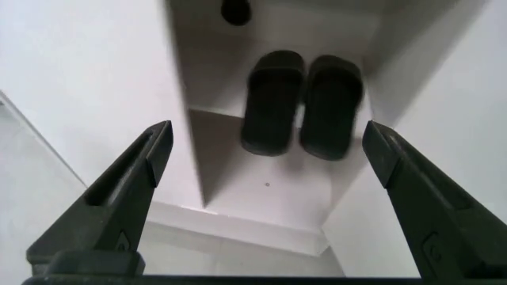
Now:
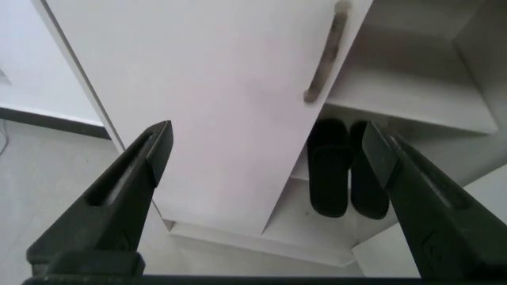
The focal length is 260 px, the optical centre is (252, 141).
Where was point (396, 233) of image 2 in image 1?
[372, 191]
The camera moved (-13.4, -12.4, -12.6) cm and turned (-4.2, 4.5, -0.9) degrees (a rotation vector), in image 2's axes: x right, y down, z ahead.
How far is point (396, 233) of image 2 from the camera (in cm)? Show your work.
In image 1: (372, 191)
Lens distortion: small
Without the rotation = (372, 191) rotated by (4.2, -4.5, 0.9) degrees = (346, 172)
Disparity in y = 172 - 233 = -61 px
Pixels from centre = 172 - 141 = 31 px
Depth = (focal length × move down - pixels from centre × move ahead) / disparity = (260 × (-12.4) - 31 × (-12.6)) / (-61) = (-3224 - (-390.6)) / (-61) = -2833.4 / (-61) = 46.4 cm
